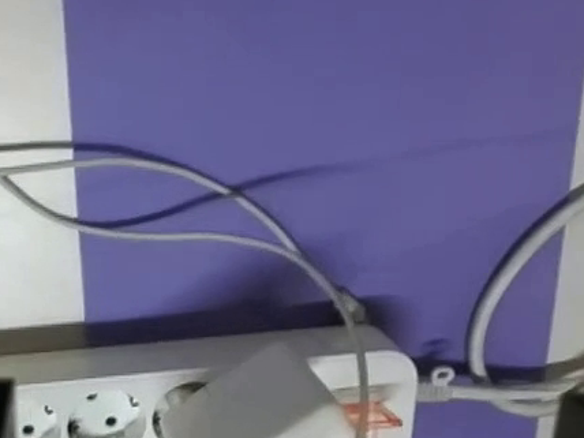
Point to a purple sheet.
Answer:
[315, 47]

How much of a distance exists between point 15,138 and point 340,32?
0.163 metres

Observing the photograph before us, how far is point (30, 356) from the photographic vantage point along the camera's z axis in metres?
0.480

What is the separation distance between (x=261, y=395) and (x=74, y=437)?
102mm

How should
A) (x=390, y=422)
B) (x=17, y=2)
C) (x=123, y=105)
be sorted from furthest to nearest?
(x=390, y=422) > (x=123, y=105) > (x=17, y=2)

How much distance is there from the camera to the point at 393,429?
1.725 ft

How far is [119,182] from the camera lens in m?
0.483

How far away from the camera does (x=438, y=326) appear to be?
0.570 m

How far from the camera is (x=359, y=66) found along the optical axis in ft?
1.671

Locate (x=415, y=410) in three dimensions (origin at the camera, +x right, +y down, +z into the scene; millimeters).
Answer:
(67, 107, 576)

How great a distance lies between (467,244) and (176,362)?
0.575 ft

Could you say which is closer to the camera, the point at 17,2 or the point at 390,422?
the point at 17,2

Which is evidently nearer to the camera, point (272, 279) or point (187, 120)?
point (187, 120)

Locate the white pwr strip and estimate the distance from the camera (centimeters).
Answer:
(68,382), 45.6 centimeters

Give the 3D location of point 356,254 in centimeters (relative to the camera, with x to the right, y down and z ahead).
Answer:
(3.2, 1.9, 53.7)

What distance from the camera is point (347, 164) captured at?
52.3 cm

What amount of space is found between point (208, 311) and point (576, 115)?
215 mm

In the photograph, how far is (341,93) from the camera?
51.0cm

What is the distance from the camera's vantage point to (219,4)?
0.477 metres
